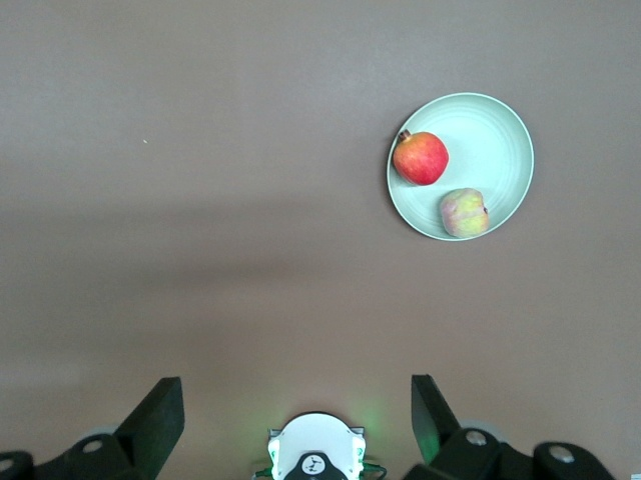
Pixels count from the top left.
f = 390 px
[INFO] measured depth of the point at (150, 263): 26 inches
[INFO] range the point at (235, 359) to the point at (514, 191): 22 inches
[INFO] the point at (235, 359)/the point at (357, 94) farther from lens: the point at (235, 359)
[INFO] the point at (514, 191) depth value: 24 inches
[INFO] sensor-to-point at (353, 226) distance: 25 inches
